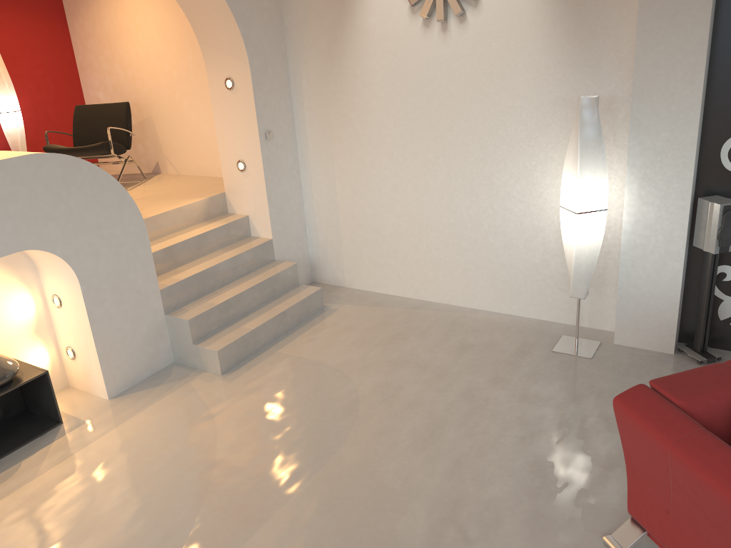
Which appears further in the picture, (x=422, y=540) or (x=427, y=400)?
(x=427, y=400)

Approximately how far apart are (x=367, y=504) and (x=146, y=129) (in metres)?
5.10

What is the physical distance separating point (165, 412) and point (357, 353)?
1.43 m

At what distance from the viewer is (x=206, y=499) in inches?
133

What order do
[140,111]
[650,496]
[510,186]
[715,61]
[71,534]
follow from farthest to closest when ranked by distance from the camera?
[140,111] > [510,186] > [715,61] > [71,534] > [650,496]

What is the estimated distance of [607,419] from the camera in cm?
378

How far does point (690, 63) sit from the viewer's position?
3.79m

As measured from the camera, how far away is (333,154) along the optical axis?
5639 mm

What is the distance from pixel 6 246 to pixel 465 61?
3342 millimetres

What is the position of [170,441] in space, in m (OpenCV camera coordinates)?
(-1.20, 1.03, 3.90)

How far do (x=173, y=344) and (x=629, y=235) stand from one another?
3.39 meters

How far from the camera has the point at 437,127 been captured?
502 centimetres

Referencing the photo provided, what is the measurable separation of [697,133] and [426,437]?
2.49 m

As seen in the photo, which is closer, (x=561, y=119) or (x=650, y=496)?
(x=650, y=496)

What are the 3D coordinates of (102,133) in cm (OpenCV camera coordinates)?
(-267, -143, 643)

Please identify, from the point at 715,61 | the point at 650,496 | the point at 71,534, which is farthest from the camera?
the point at 715,61

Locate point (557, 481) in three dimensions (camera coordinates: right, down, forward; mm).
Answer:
(1000, 1081, 3301)

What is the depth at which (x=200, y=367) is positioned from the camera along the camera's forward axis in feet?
15.5

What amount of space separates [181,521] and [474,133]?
11.1ft

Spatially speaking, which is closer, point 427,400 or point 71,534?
point 71,534

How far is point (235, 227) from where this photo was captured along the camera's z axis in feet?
18.5

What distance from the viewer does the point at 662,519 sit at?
264cm

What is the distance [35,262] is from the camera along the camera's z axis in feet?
14.1
